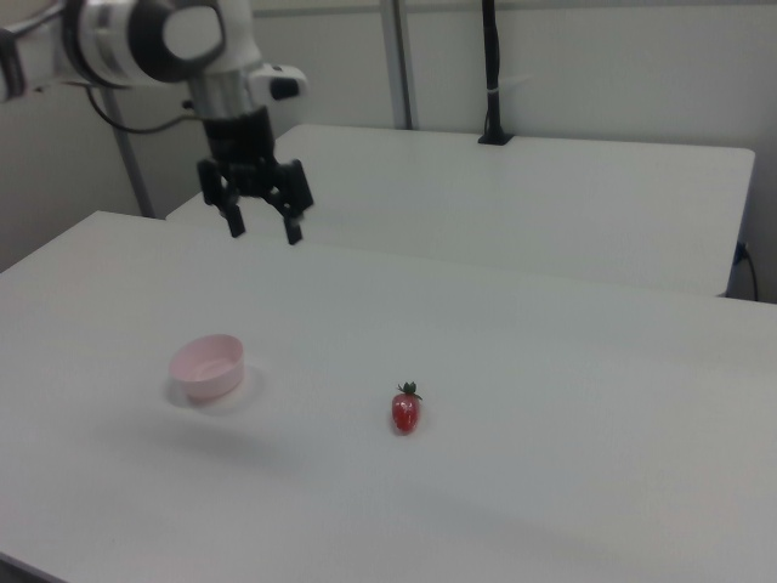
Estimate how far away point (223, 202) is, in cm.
91.3
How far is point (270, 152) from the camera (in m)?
0.851
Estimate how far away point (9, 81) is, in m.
0.688
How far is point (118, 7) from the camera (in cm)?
68.3
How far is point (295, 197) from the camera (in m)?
0.849
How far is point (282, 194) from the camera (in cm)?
87.3
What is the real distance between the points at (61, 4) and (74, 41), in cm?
4.7
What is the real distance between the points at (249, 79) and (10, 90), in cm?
23.3
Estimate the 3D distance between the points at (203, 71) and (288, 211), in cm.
18.2
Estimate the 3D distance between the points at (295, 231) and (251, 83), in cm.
18.0
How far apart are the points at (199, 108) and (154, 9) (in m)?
0.142
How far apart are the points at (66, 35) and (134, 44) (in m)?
0.093
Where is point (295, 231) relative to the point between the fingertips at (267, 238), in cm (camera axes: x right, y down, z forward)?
4.0, -0.6, -4.0
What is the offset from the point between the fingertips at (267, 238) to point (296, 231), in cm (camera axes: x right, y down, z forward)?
4.2, -0.6, -4.1
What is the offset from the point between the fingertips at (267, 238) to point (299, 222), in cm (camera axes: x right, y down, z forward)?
4.4, -1.6, -4.0
